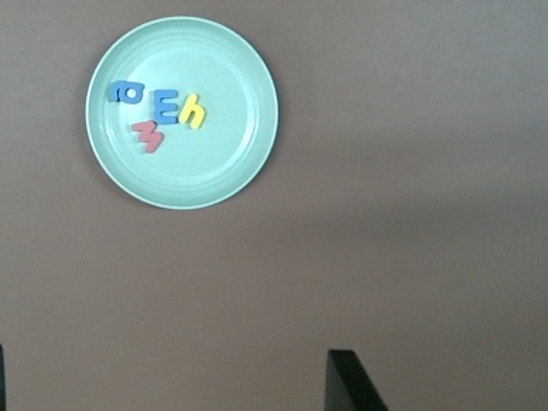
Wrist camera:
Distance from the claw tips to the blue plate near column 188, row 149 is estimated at 17.1 inches.
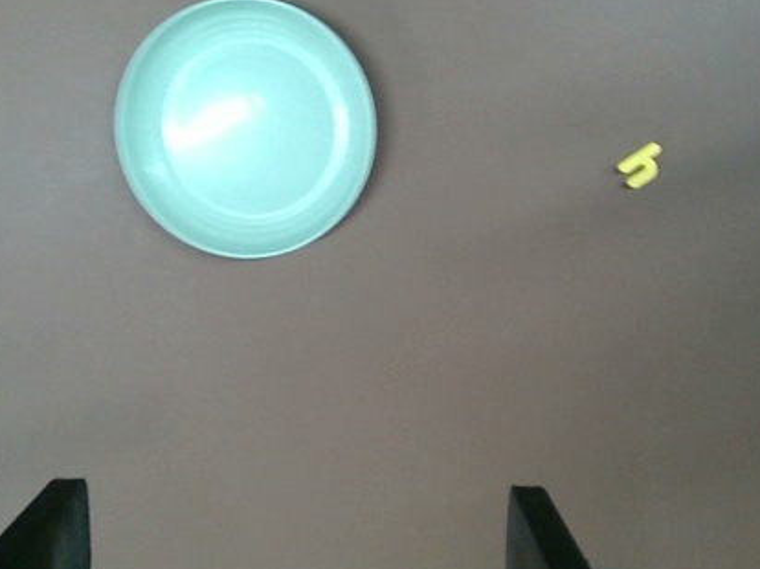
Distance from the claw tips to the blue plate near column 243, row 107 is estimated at 17.4 inches.
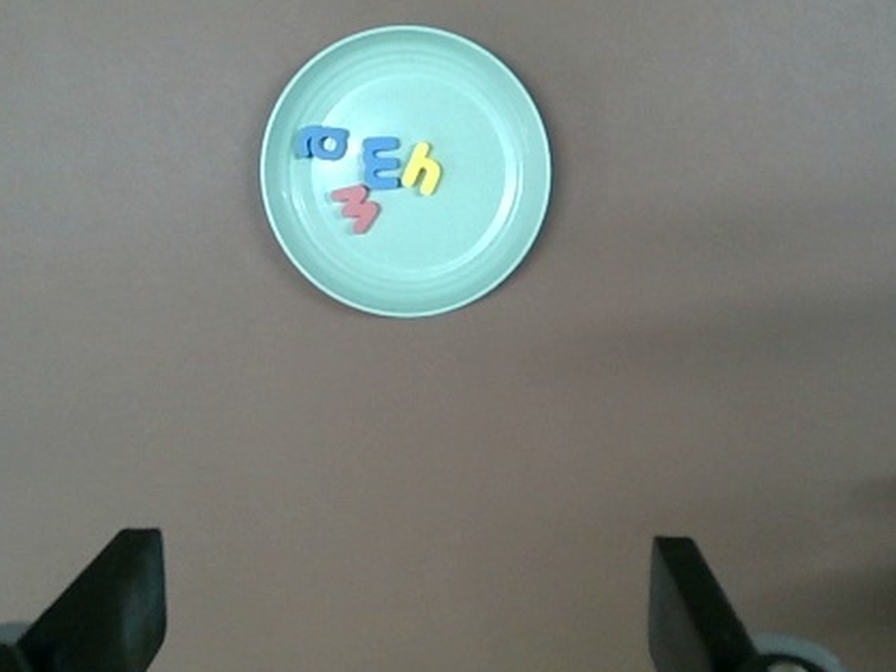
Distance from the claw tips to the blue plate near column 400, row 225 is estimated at 17.3 inches.
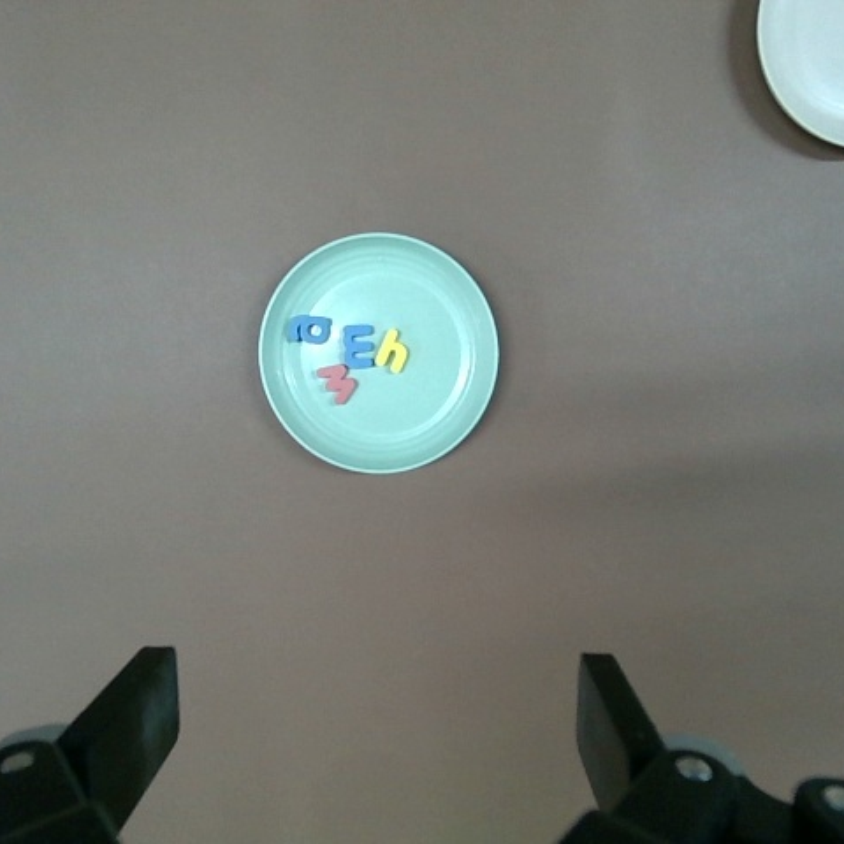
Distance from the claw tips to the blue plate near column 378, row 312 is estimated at 17.7 inches.
